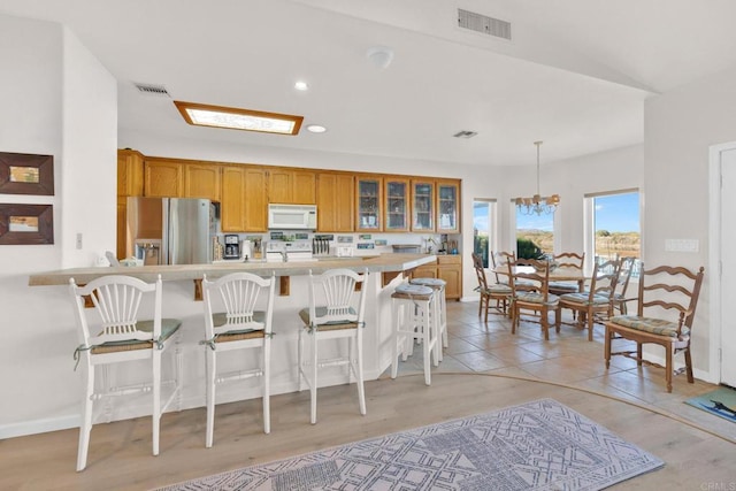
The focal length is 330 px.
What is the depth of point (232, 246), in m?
5.05
